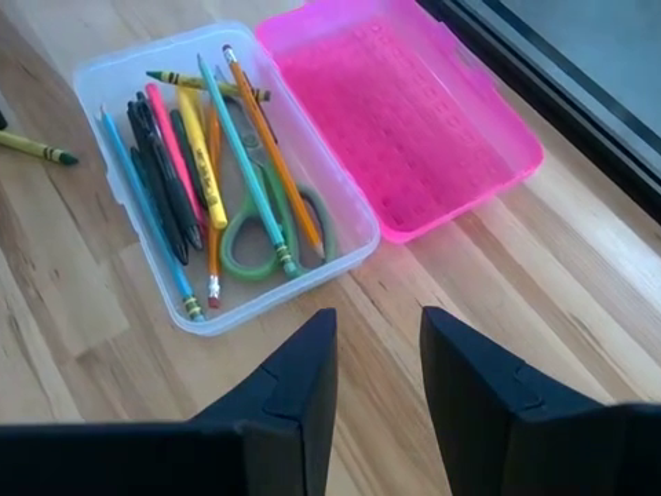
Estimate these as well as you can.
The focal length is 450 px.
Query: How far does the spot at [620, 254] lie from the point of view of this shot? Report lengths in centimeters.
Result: Approximately 32.9 centimeters
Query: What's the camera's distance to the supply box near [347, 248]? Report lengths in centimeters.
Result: Approximately 30.5 centimeters
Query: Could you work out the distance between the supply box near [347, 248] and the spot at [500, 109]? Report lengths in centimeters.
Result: Approximately 17.8 centimeters
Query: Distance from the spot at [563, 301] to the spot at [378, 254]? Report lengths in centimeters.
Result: Approximately 13.2 centimeters
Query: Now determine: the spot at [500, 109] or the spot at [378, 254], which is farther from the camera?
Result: The spot at [500, 109]
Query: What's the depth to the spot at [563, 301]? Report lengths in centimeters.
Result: Approximately 30.6 centimeters
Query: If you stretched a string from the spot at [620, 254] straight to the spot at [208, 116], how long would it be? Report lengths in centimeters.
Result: Approximately 32.5 centimeters
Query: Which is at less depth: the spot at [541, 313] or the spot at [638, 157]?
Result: The spot at [541, 313]
